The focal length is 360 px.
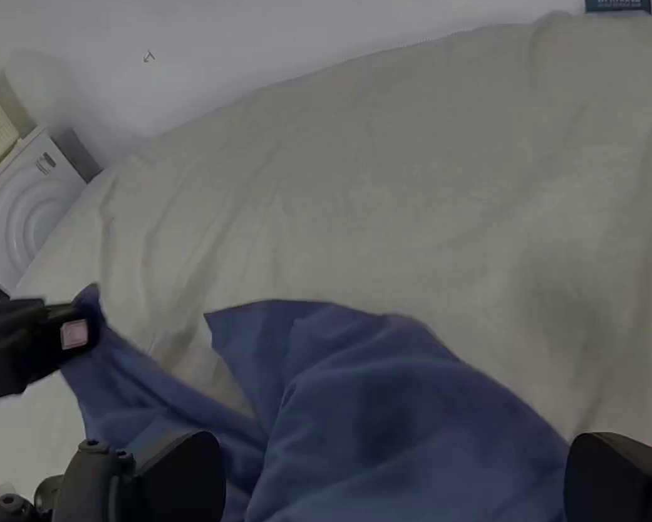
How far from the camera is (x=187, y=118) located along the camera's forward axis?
1.095 meters

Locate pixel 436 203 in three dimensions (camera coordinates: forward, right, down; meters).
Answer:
(0.288, 0.093, -0.049)

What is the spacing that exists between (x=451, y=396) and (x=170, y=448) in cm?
14.6

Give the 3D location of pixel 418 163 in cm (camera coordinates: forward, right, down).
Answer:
(33.6, 9.0, -9.7)

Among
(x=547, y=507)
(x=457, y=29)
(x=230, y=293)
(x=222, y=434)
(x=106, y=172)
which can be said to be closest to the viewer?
(x=547, y=507)

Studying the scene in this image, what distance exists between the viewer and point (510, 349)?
0.182 meters

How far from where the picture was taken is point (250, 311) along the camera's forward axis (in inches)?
11.15

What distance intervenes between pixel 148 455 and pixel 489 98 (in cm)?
45.3

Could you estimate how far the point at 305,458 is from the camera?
174 millimetres

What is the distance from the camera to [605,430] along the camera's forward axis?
0.125 metres

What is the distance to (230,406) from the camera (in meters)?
0.250

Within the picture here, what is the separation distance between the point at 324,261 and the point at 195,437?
22.4cm

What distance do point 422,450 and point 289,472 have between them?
0.236 ft

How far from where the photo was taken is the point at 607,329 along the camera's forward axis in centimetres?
15.5

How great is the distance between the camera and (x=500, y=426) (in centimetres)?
15.2

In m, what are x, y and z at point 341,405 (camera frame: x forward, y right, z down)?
(0.189, 0.007, 0.081)

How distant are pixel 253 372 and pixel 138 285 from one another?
0.275 metres

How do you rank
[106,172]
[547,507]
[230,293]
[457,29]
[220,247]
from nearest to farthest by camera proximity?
[547,507] → [230,293] → [220,247] → [457,29] → [106,172]

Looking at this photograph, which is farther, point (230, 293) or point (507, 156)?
point (230, 293)

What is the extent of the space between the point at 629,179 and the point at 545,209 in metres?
0.081

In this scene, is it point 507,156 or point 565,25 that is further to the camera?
point 565,25

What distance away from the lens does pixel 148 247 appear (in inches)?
19.20
